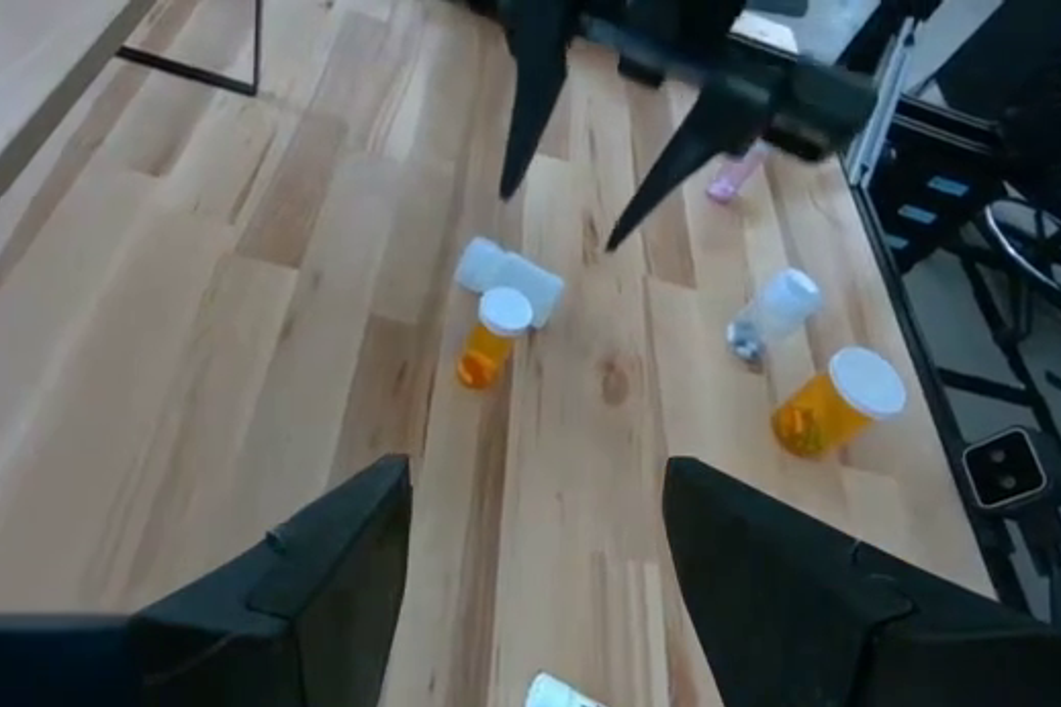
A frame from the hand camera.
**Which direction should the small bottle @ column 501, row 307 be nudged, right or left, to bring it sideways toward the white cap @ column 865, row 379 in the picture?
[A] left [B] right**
[B]

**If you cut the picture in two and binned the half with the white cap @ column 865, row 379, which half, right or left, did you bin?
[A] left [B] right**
[B]

